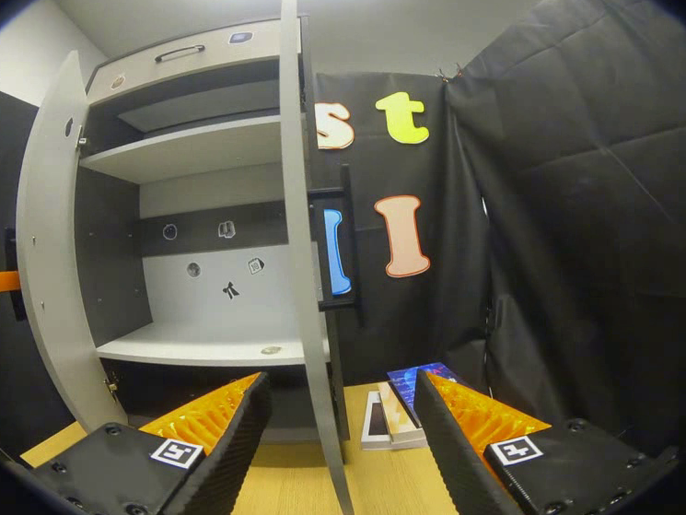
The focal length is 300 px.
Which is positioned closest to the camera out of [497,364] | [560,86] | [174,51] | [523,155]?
[174,51]

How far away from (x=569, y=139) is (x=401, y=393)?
32.67 inches

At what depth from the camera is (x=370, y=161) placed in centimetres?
103.4

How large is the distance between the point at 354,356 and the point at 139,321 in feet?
2.310

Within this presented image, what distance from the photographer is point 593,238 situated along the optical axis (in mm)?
533

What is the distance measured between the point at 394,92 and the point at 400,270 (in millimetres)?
829

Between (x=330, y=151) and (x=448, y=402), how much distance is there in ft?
3.438

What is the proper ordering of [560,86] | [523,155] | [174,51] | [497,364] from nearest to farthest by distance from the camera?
[174,51]
[560,86]
[523,155]
[497,364]

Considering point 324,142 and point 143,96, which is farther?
point 324,142

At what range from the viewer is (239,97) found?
0.561 m

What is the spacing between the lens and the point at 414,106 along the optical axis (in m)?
1.053

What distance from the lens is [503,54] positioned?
679 mm

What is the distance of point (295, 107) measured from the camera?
187 mm

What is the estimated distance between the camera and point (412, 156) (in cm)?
104.8

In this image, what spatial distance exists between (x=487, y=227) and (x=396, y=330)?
1.789 ft

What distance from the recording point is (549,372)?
29.39 inches

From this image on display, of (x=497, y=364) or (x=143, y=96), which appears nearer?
(x=143, y=96)

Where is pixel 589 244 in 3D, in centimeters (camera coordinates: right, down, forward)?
(61.1, -3.3, 55.0)

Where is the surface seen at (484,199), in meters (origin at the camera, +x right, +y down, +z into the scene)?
(0.523, -0.240, 0.988)

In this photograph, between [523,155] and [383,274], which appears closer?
[523,155]

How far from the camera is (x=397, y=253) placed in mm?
1021

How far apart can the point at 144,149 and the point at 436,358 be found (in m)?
1.168

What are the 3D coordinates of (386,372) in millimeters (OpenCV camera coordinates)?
(160, 485, 1019)
